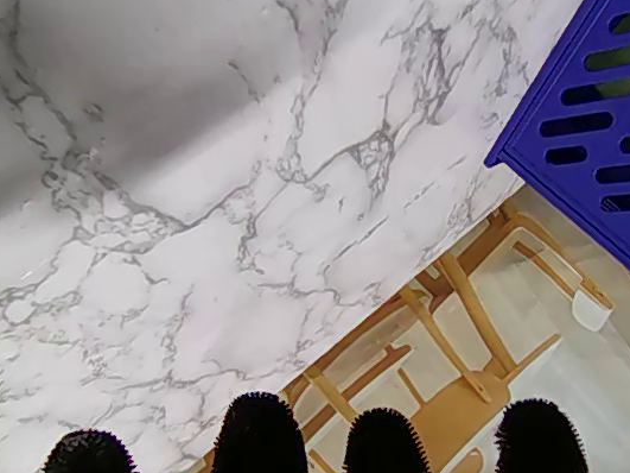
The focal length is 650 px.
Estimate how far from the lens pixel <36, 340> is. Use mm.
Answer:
227 mm.
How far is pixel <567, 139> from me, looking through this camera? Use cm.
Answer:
Close to 39.3 cm.
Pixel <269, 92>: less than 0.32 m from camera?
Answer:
Yes
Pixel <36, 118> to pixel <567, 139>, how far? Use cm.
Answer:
The distance is about 31.8 cm.
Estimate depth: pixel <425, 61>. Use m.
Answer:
0.284 m or so.
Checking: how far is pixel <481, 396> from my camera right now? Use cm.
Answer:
Close to 62.6 cm.
